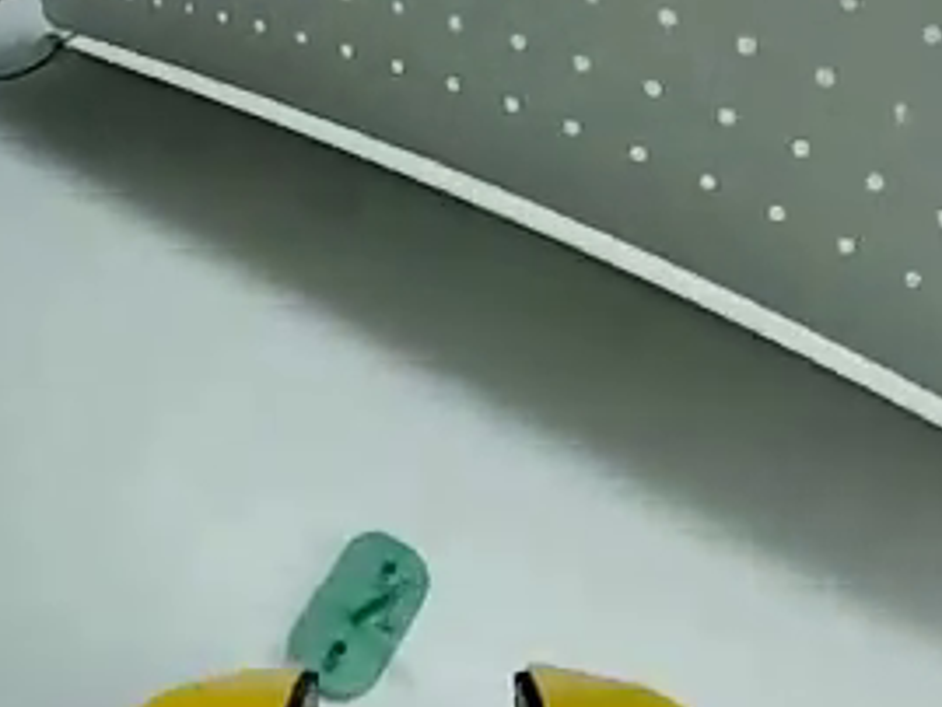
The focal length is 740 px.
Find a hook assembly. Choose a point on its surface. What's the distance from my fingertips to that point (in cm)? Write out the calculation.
Where the fingertips would meet: pixel (467, 626), depth ≈ 12.8 cm
Hook assembly: pixel (362, 610), depth ≈ 17.4 cm
Forward = object depth - fingertip depth = 17.4 - 12.8 = 4.6 cm
Right of the fingertips ≈ -2.2 cm
Down from the fingertips ≈ 1.5 cm
Total distance = √(forward² + right² + down²) = √(4.6² + (-2.2)² + 1.5²) = 5.3 cm
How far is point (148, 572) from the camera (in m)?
0.187
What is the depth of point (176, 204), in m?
0.302
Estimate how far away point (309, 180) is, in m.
0.312
